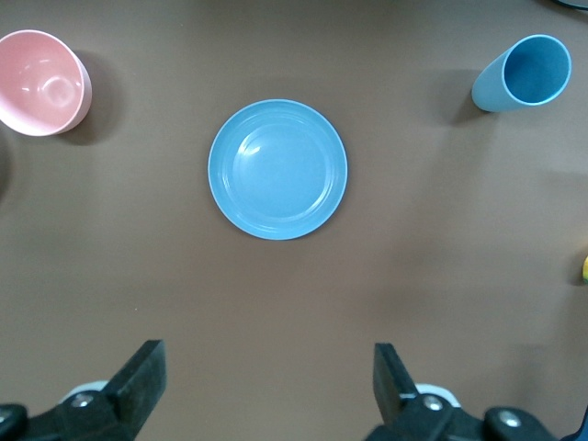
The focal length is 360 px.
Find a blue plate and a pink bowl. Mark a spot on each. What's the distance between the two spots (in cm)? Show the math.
Blue plate: pixel (277, 161), depth: about 52.6 cm
Pink bowl: pixel (46, 87), depth: about 51.4 cm
Difference across the image: about 35.3 cm
Depth difference = 52.6 - 51.4 = 1.2 cm
Total distance = sqrt(difference across the image^2 + depth difference^2) = sqrt(35.3^2 + 1.2^2) = 35.3 cm
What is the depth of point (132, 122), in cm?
52.8
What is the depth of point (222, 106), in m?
0.523
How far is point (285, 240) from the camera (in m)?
0.545
